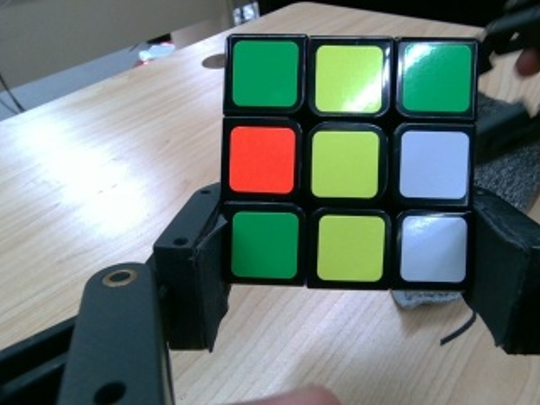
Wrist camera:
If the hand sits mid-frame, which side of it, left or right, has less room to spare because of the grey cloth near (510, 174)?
right
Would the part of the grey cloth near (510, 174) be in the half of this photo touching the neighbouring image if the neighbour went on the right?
yes
